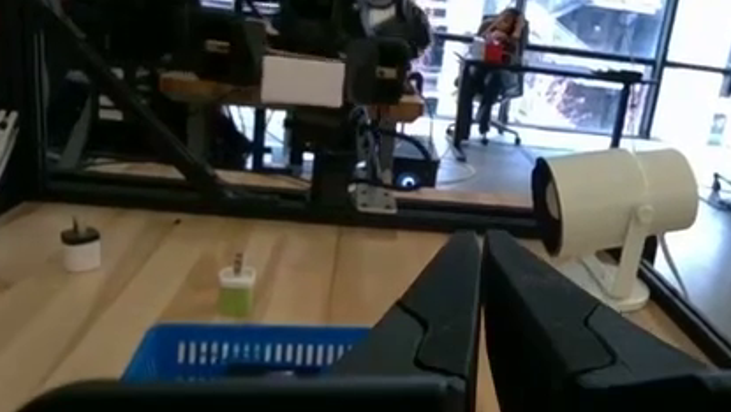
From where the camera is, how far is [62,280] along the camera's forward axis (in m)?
0.56

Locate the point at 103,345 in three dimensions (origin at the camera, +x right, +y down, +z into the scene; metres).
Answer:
(-0.198, 0.106, 0.472)

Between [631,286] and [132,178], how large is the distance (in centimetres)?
62.0

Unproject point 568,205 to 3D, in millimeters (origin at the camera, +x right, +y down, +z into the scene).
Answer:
(202, -1, 553)

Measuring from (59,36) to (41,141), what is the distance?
12.7 centimetres

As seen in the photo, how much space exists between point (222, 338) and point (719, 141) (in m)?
4.55

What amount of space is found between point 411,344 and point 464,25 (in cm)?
424.4

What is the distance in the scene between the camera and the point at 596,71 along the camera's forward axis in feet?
13.02

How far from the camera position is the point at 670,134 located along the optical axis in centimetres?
406.9

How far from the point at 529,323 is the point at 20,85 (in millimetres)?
752

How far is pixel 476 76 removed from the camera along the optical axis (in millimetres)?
3874

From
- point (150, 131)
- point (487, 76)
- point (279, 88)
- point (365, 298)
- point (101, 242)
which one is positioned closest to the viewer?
point (279, 88)

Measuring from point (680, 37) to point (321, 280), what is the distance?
13.939 feet

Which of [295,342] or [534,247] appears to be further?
[534,247]

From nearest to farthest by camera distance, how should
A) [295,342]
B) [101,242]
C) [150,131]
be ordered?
[295,342] < [101,242] < [150,131]

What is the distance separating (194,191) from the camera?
76.0 centimetres

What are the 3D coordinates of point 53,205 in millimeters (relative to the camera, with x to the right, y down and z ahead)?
(-364, -3, 725)

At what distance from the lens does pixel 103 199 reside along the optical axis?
0.74 meters

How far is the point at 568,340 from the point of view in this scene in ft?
0.21

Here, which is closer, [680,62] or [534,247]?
[534,247]

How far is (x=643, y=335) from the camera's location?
65mm

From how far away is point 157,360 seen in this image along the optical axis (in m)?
0.39

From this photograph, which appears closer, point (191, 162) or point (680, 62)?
point (191, 162)
